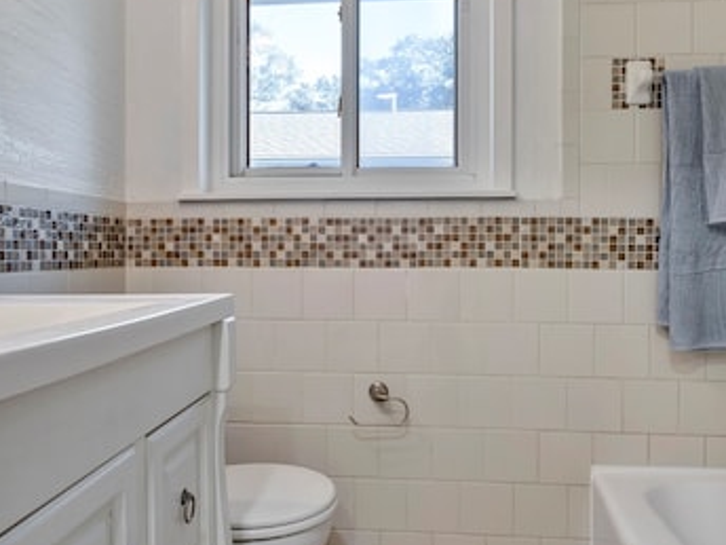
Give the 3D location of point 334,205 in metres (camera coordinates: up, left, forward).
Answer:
(0.20, 0.09, 1.91)

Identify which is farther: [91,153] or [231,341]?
[91,153]

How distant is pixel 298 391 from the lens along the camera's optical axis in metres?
1.94

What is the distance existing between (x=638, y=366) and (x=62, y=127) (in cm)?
171

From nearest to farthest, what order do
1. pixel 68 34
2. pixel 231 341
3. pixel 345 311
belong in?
pixel 231 341 → pixel 68 34 → pixel 345 311

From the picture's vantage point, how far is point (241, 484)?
63.5 inches

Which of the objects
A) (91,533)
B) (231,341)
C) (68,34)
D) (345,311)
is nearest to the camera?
(91,533)

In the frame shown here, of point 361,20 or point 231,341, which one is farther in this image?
point 361,20

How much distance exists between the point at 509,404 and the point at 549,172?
694 mm

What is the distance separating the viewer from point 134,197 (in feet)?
6.50

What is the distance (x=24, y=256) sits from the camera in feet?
4.74

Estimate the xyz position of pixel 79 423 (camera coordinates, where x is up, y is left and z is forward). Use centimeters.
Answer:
(-17, 32, 71)

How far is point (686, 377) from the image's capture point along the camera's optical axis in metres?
1.84

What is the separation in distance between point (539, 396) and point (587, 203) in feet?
1.90

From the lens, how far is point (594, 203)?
6.08ft

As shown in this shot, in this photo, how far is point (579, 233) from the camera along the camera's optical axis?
1856 mm

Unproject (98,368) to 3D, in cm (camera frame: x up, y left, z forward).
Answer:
(-11, 31, 75)

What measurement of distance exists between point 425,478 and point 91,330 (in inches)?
56.2

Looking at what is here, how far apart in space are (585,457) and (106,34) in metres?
1.87

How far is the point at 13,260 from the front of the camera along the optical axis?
141cm

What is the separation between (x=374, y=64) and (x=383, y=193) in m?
0.45

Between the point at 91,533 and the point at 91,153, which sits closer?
the point at 91,533

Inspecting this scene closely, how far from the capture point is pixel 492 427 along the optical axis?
1893 millimetres
